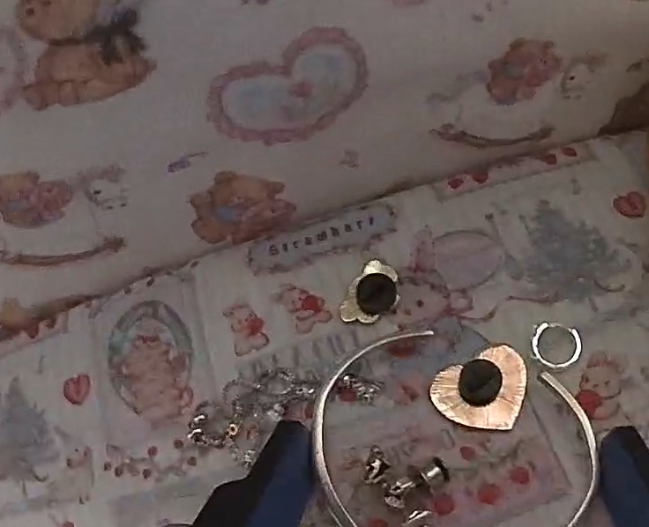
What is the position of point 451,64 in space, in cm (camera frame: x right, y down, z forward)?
(2.9, -4.9, 12.3)

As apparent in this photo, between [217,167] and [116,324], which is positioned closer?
[217,167]

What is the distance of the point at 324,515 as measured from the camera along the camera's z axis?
11.9cm

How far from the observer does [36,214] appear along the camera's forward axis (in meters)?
0.128

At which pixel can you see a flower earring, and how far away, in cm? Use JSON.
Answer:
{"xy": [372, 293], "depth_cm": 14.3}

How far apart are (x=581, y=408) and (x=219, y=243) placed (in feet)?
0.364

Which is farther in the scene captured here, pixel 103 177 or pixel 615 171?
pixel 615 171

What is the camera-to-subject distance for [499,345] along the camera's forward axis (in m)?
0.132

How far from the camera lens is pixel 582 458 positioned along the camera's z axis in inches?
4.41

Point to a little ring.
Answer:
(557, 344)

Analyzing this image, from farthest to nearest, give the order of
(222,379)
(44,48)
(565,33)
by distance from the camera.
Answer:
(222,379) > (565,33) > (44,48)

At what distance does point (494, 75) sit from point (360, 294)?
0.067 metres

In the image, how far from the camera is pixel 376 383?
0.437ft

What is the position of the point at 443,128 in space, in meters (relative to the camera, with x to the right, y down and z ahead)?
(0.031, -0.037, 0.142)

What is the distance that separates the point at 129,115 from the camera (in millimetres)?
112

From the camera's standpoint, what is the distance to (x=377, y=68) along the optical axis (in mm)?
119

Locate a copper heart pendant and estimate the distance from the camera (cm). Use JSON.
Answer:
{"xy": [480, 392], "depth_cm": 12.4}

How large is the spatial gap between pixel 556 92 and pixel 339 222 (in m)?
0.073

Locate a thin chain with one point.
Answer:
[244, 410]

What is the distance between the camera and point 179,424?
0.453 feet

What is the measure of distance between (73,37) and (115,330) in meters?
0.090
